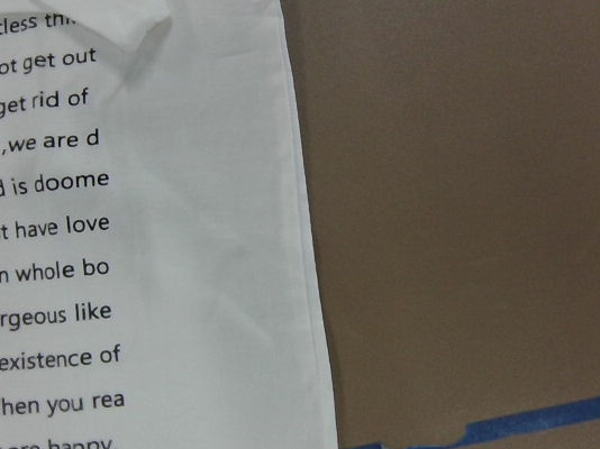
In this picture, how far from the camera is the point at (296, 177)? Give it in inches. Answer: 10 in
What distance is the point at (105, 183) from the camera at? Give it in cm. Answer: 26 cm
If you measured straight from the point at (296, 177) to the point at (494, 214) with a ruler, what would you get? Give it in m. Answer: 0.10 m
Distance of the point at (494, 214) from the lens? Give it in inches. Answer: 10 in
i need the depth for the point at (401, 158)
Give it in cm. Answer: 26 cm
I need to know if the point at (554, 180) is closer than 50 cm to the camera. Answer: yes
